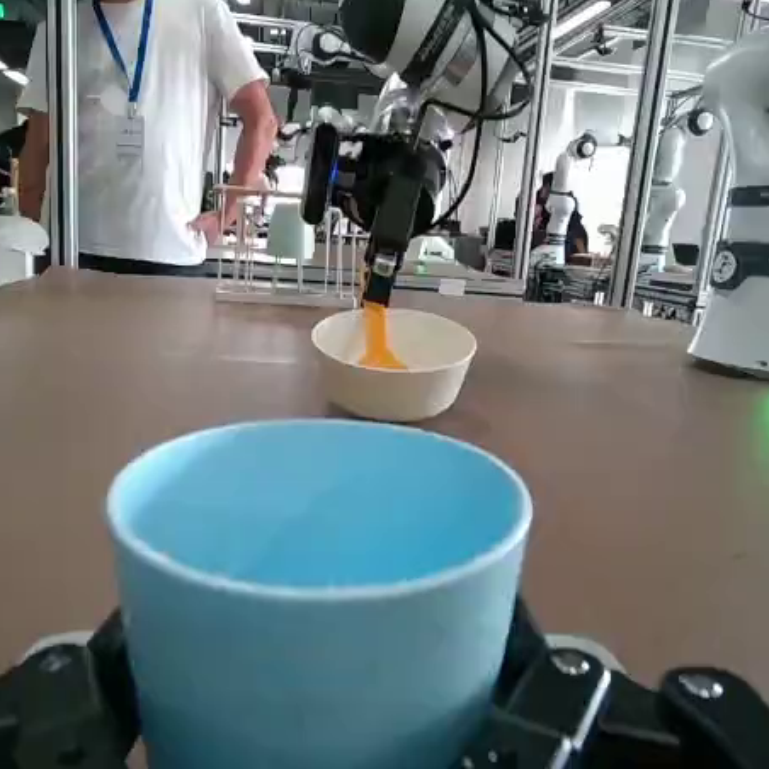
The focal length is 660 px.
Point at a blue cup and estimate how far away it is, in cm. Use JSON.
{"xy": [318, 572], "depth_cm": 14.9}
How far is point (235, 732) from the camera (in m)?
0.090
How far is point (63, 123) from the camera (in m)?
1.271
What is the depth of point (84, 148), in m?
1.469
